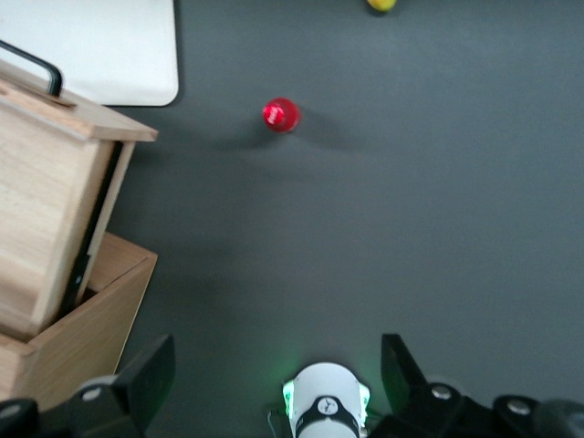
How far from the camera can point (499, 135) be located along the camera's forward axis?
2.111 feet

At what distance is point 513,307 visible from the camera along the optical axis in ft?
2.39

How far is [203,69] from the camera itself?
24.70 inches

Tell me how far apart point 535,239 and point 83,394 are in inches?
31.40

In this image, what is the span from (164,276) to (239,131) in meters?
0.34

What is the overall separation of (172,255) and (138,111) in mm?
285

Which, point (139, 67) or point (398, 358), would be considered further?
point (139, 67)

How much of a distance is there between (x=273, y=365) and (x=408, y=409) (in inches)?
29.36

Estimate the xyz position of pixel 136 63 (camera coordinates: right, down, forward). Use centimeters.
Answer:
(-28.6, -28.0, 62.5)

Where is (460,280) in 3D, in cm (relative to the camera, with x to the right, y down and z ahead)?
(33.6, 12.5, 71.7)

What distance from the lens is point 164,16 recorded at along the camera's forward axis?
60.5 centimetres

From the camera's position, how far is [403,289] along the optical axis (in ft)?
2.38

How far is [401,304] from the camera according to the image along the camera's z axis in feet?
2.40

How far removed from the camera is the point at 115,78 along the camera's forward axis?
63.1 cm

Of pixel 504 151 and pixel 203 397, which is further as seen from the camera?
pixel 203 397

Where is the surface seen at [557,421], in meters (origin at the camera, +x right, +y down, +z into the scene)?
(0.062, 0.048, 0.083)

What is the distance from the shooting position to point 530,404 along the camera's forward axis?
88 mm

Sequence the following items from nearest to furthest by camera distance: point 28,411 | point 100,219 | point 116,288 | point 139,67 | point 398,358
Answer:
point 28,411 < point 398,358 < point 100,219 < point 116,288 < point 139,67

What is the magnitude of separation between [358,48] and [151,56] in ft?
1.21

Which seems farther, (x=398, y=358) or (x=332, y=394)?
(x=332, y=394)

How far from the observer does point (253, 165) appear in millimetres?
669

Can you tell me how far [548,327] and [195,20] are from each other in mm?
924

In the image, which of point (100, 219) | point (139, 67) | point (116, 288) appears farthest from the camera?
point (139, 67)
